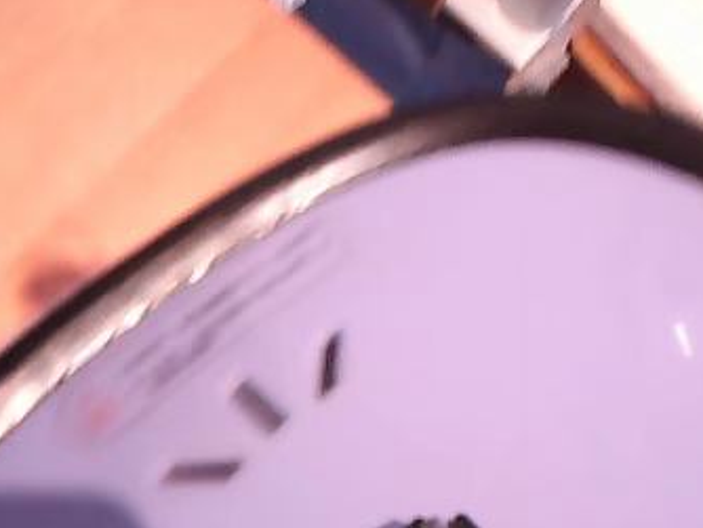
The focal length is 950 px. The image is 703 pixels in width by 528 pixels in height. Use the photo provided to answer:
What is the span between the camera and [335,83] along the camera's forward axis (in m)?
0.436

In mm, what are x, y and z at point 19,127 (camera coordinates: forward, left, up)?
(399, 134, 55)

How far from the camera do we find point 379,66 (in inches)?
21.07

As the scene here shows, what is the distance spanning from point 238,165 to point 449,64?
0.682 feet

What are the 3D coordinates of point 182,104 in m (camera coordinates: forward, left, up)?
(0.417, 0.072, 0.068)

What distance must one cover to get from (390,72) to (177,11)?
146 mm

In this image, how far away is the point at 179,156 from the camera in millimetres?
410

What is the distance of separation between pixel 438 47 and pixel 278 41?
167 mm

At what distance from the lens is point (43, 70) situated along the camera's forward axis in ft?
1.337

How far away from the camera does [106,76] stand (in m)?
0.413

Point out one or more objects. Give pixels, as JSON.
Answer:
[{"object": "lid", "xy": [605, 457]}]

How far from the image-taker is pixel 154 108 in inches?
16.28

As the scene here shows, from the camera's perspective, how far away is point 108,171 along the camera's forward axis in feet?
1.316

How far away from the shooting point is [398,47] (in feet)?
1.805
